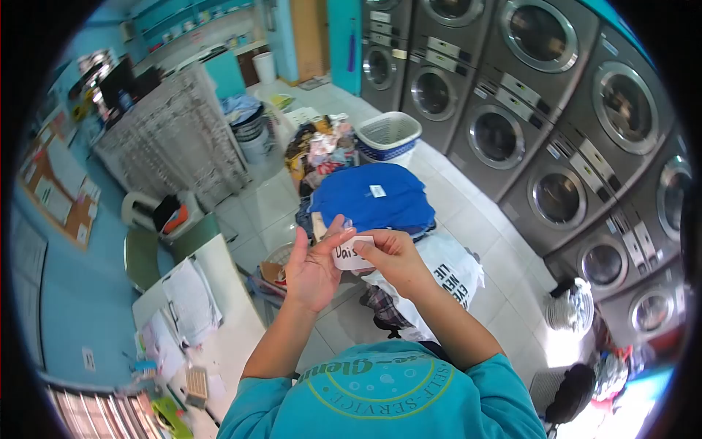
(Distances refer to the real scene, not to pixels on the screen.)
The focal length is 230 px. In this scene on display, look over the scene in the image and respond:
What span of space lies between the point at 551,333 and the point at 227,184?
3.134m

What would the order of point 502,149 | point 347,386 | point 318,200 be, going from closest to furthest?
point 347,386 < point 318,200 < point 502,149

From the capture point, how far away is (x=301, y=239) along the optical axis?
30.3 cm

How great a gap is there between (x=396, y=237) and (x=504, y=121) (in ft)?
5.683

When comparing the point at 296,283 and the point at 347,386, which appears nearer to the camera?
the point at 347,386

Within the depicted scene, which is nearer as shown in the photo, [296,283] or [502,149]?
[296,283]

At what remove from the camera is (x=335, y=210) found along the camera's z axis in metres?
1.037

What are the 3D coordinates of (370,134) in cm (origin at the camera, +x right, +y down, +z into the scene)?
(11.4, -76.7, 154.8)

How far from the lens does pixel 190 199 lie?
1350 mm

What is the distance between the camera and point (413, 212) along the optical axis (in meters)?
1.105

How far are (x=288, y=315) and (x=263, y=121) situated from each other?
6.699 feet

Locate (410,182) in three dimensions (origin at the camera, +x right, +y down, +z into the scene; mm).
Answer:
(305, -303, 1191)

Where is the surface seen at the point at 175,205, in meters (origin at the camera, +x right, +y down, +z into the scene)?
(-1.434, -0.251, 1.358)

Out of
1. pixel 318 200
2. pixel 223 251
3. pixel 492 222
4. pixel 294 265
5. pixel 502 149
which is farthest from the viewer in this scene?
pixel 492 222

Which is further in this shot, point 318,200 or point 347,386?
point 318,200

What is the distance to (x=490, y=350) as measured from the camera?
292mm

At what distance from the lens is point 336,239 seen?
0.313 metres

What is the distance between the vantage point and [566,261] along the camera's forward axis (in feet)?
4.140

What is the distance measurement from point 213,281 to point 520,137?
210.5 cm

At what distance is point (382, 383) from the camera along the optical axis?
246mm

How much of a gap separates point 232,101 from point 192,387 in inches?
79.87

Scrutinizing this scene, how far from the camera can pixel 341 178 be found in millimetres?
1154

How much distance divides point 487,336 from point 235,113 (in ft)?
7.117
